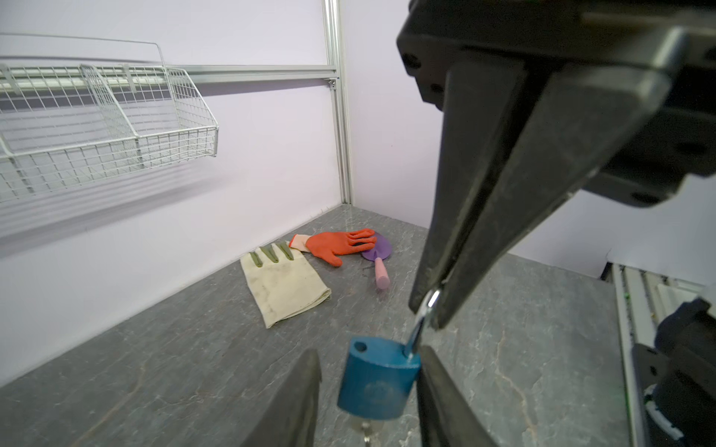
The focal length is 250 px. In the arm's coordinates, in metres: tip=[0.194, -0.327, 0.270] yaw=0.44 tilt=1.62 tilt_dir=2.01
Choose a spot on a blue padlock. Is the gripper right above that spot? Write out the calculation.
Blue padlock: at (381, 373)
Spot straight below the gripper: (360, 365)
Error right in the picture ≈ 0.007 m
Error up in the picture ≈ -0.012 m
Picture right, in the arm's axes = (cos(yaw), sin(yaw)) = (cos(0.44), sin(0.44)) = (0.905, 0.426)
Picture up, in the arm's axes = (-sin(yaw), cos(yaw)) = (-0.426, 0.905)
Move = error right * picture right + error up * picture up = 0.007 * (0.905, 0.426) + (-0.012) * (-0.426, 0.905) = (0.011, -0.008) m
New position = tip + move = (0.194, -0.327) + (0.011, -0.008) = (0.205, -0.335) m
Distance to move = sqrt(0.011^2 + (-0.008)^2) = 0.014 m
Lined up (within 0.02 m)? 0.014 < 0.02, so yes
